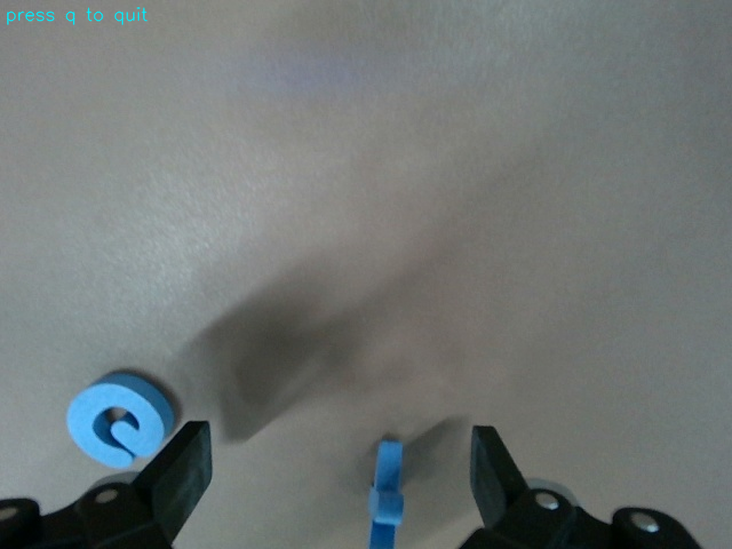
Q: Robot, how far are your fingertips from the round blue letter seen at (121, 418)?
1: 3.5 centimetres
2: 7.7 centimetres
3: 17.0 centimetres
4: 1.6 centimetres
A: 2
